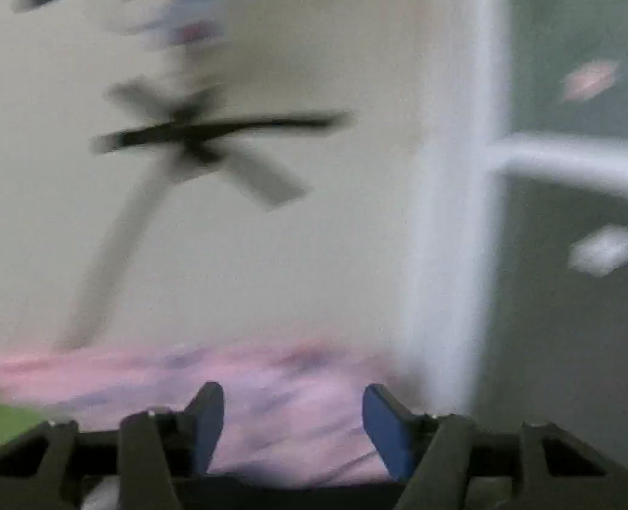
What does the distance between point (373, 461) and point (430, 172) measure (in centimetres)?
29.6

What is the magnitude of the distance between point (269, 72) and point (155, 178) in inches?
6.31

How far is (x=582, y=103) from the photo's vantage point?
30.3cm

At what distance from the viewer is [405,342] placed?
1.726 feet

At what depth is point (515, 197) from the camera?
1.189 ft

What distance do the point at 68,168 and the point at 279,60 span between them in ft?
0.805

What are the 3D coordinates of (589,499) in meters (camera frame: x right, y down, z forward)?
(0.044, 0.037, 0.054)

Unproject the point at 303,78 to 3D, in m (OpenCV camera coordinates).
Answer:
(-0.009, -0.185, 0.456)

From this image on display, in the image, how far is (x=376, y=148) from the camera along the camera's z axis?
489 millimetres

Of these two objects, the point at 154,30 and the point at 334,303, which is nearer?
the point at 154,30

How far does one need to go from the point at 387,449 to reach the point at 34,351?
1.592ft

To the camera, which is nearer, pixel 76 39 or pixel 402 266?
pixel 76 39

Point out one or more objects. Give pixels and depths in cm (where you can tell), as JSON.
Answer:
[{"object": "white-framed frosted pane", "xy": [606, 182]}, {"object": "pink sheet", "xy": [272, 383], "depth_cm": 45.5}]

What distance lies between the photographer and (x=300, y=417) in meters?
0.398

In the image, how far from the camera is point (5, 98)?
0.383 metres

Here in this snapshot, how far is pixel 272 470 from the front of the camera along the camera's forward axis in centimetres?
31.7

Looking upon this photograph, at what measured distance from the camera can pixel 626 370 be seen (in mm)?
239

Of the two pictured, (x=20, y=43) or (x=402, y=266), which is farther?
(x=402, y=266)
